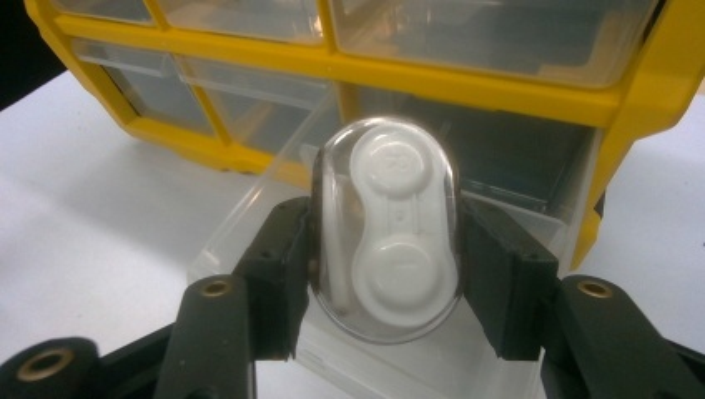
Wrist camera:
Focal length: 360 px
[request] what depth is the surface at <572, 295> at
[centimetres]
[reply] 6.4 centimetres
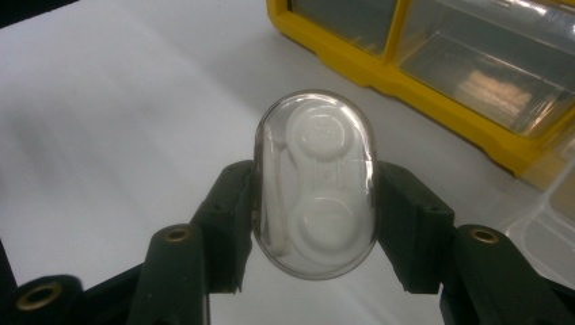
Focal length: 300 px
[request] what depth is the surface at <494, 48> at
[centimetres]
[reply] 18.2 centimetres
